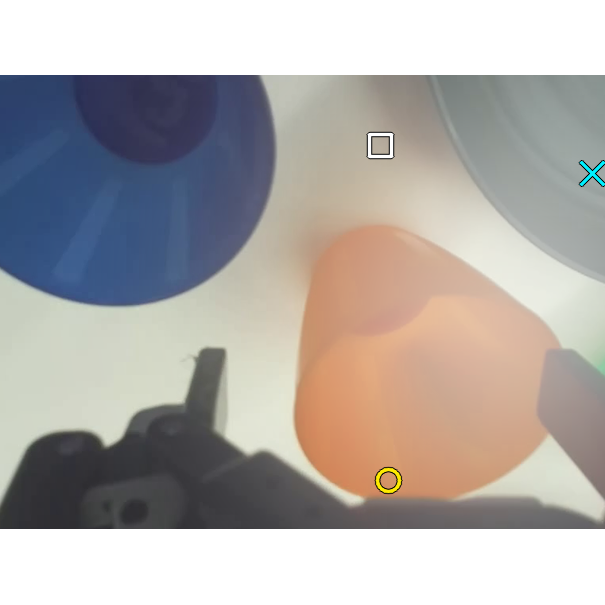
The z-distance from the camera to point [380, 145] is 0.214 m.
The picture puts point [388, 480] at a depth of 0.192 m.
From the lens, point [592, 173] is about 0.216 m away.
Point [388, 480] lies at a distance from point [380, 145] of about 0.117 m.
